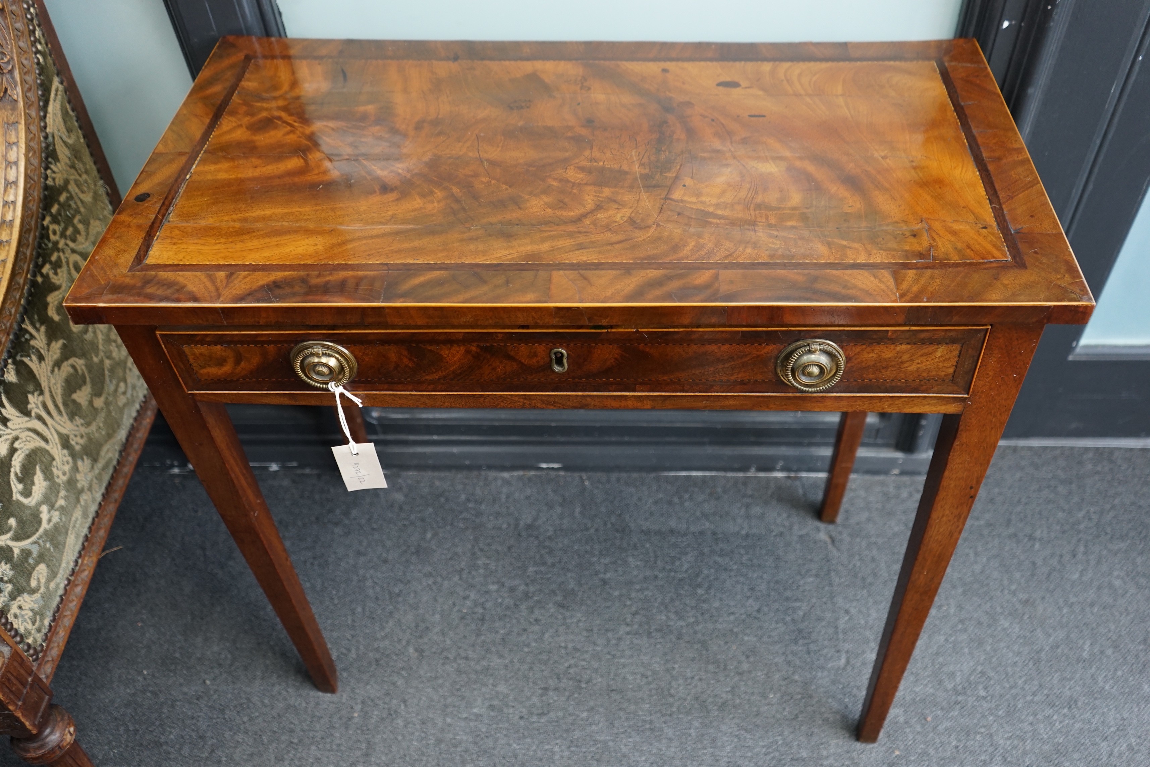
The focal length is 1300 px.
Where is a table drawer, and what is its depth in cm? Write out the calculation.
Location: (586, 362)
Edge pixels: (171, 357), (976, 362)
Size in pixels = √((976 − 171)² + (362 − 357)²) = 805 px
Real size ≈ 64.0 cm
Distance from the camera = focal length × real size / size in pixels = 1300 × 64.0 / 805 = 103.4 cm
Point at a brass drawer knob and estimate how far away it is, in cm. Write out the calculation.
Location: (811, 365)
Edge pixels: (775, 366), (845, 363)
Size in pixels = √((845 − 775)² + (366 − 363)²) = 70 px
Real size ≈ 5.5 cm
Distance from the camera = focal length × real size / size in pixels = 1300 × 5.5 / 70 = 102.1 cm
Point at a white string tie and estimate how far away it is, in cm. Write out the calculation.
Location: (340, 412)
Edge pixels: (334, 381), (354, 454)
Size in pixels = √((354 − 334)² + (454 − 381)²) = 76 px
Real size ≈ 6.2 cm
Distance from the camera = focal length × real size / size in pixels = 1300 × 6.2 / 76 = 106.1 cm
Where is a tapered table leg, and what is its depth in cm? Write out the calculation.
Location: (948, 508)
Edge pixels: (862, 739), (1017, 325)
Size in pixels = √((1017 − 862)² + (739 − 325)²) = 442 px
Real size ≈ 37.7 cm
Distance from the camera = focal length × real size / size in pixels = 1300 × 37.7 / 442 = 110.9 cm
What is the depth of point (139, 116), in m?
1.406
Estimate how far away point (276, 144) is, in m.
1.141
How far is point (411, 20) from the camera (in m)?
1.316
